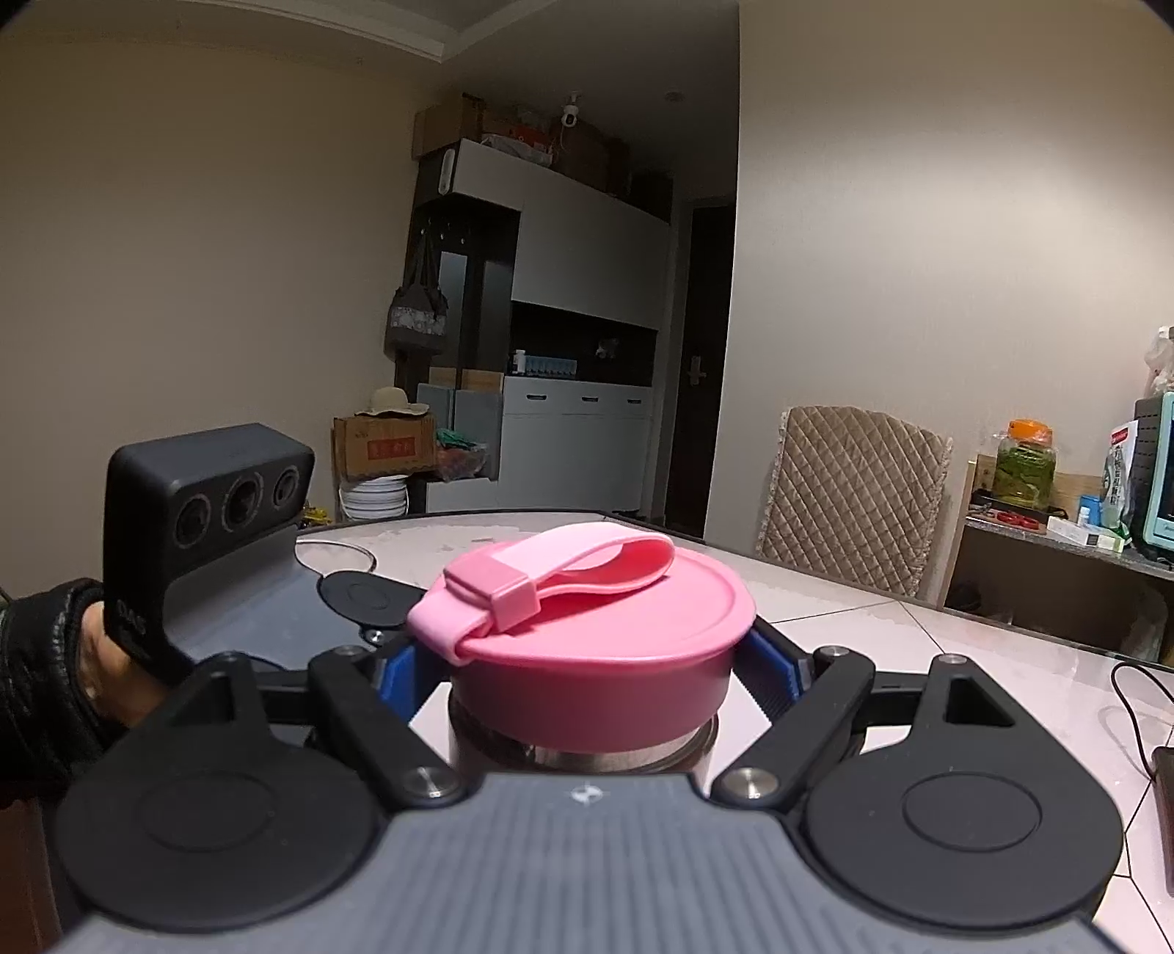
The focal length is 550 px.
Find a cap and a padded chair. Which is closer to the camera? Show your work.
Cap: pixel (610, 646), depth ≈ 11.0 cm
Padded chair: pixel (855, 500), depth ≈ 113.0 cm
Compare the depths: 11.0 < 113.0
Answer: cap
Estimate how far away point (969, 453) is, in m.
1.049
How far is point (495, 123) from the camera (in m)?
2.006
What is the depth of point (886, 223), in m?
1.116
